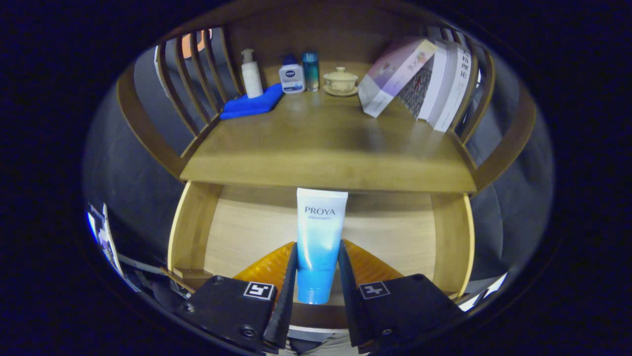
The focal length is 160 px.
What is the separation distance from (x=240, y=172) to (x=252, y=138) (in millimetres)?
88

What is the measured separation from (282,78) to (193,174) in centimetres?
32.6

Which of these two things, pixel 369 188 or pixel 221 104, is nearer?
pixel 369 188

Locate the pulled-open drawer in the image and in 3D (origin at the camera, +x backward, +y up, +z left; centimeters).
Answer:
[395, 232], at (-26.0, -11.2, -14.1)

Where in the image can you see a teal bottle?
(310, 70)

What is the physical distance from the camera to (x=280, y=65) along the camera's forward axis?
304 millimetres

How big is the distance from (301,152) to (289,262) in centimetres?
17.2

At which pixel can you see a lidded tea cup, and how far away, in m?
[340,80], 0.287 m

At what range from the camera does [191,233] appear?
0.717 ft

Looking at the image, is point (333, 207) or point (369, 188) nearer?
point (333, 207)

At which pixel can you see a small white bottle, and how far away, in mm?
(292, 75), 302 mm

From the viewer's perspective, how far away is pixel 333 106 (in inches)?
12.14

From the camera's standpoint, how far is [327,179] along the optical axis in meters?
0.20

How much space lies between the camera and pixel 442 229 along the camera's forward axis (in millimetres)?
227

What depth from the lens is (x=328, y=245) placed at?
0.403ft

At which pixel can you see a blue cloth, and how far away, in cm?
(252, 104), 29.8 cm

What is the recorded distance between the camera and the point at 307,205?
12.3cm

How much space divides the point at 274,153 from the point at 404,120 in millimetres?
263

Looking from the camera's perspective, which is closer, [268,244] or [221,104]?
[268,244]

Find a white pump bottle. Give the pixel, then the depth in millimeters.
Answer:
[251, 74], 285 millimeters

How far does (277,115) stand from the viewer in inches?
11.76

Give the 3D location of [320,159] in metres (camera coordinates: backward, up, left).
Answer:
(-0.217, 0.033, 0.000)

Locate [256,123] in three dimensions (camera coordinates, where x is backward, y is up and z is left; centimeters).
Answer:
(-28.7, 13.4, 13.2)
